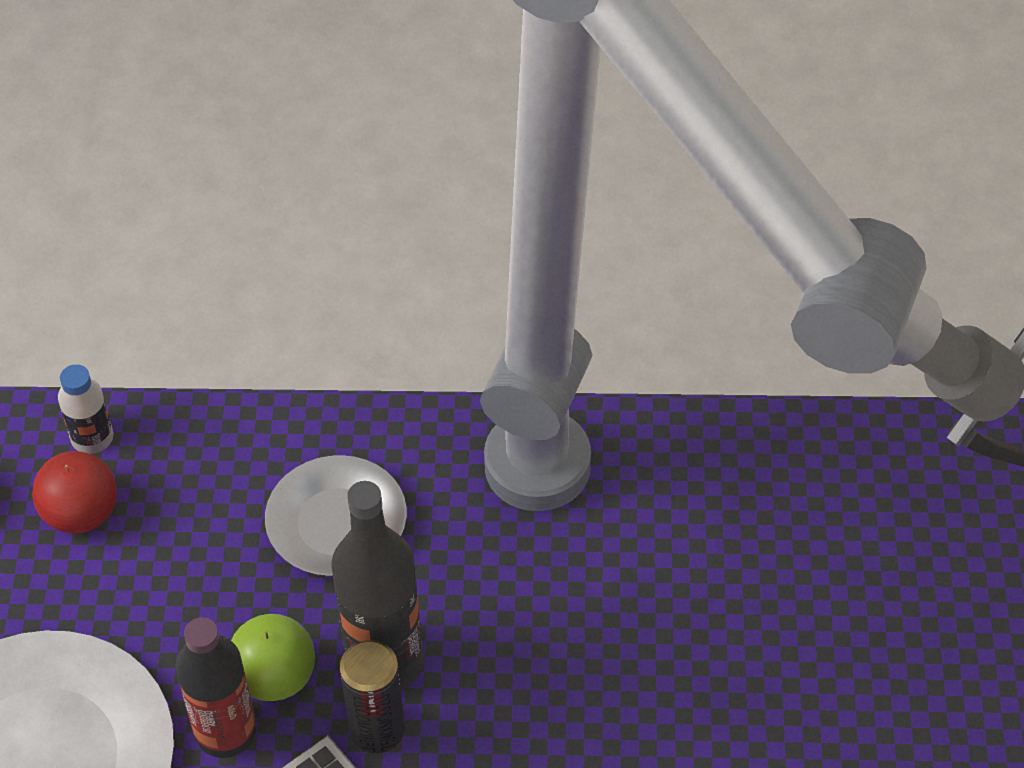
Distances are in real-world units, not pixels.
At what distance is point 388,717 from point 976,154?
1931 millimetres

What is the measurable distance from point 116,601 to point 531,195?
2.129ft

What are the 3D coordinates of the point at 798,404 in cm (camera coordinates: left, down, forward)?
(-30.3, 2.2, 244.1)

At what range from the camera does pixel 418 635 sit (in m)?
2.209

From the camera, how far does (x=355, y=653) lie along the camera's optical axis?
212.3cm

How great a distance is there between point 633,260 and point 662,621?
140.1 cm

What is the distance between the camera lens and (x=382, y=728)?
2.168 metres

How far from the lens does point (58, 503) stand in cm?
230.5

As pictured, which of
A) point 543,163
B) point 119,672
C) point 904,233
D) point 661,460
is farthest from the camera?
point 661,460

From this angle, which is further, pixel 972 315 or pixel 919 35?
pixel 919 35

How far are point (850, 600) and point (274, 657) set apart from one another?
1.890 ft

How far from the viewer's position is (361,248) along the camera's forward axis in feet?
11.962

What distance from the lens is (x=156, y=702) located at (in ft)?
7.312

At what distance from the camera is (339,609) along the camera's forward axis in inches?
84.89

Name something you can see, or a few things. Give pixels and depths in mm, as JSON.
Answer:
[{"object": "bottle", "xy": [377, 584], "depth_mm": 2090}, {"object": "can", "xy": [372, 696], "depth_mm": 2114}]

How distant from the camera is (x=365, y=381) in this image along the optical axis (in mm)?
3496

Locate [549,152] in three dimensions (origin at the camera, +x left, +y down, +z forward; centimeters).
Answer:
(-3.1, -19.4, 193.5)

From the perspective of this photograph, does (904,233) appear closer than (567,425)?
Yes
